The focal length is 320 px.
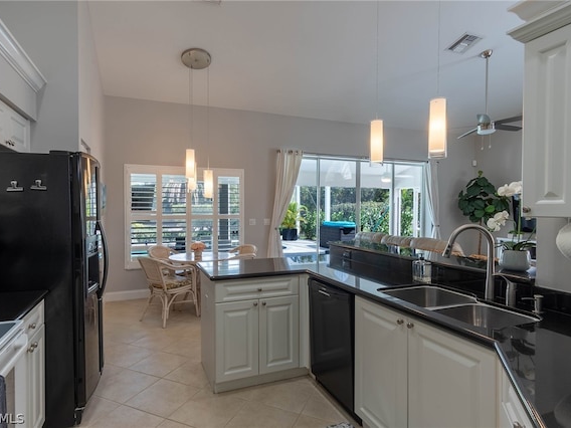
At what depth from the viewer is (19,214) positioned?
6.56 ft

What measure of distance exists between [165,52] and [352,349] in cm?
401

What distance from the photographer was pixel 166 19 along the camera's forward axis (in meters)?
3.55

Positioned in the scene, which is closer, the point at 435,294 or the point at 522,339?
the point at 522,339

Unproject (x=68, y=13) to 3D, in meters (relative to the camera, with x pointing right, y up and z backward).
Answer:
(-1.95, 1.80, -2.84)

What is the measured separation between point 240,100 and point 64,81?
9.09 feet

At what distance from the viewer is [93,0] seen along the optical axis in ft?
10.8

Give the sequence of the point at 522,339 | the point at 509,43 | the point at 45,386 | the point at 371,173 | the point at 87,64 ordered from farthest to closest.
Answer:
1. the point at 371,173
2. the point at 509,43
3. the point at 87,64
4. the point at 45,386
5. the point at 522,339

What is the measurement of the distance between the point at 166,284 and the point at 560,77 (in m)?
3.91

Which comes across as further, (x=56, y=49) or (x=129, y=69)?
(x=129, y=69)

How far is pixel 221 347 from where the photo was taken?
2385 mm

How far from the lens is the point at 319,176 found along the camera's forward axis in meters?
6.17

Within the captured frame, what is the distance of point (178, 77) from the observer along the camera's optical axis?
4.55 meters

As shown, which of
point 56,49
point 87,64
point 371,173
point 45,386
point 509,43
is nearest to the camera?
point 45,386

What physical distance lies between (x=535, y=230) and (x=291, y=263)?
69.5 inches

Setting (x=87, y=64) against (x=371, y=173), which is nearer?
(x=87, y=64)

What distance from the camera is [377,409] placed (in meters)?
1.90

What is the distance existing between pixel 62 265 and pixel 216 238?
3337mm

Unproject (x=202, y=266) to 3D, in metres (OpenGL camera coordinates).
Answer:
(-0.70, -0.45, -2.71)

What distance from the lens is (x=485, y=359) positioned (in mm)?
1301

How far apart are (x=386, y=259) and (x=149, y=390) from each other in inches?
85.7

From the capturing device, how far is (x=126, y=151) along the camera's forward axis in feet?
15.9

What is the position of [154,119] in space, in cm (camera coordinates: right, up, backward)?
(-205, 148, -497)
